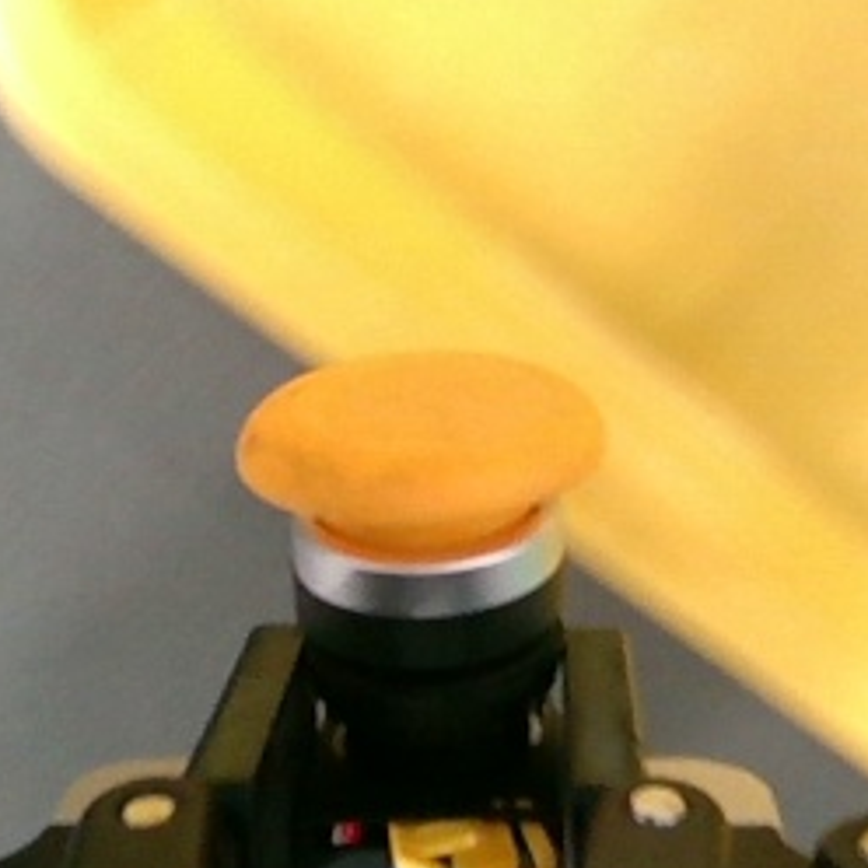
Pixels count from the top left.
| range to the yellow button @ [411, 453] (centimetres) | 14.0 |
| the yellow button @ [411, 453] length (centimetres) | 3.8 |
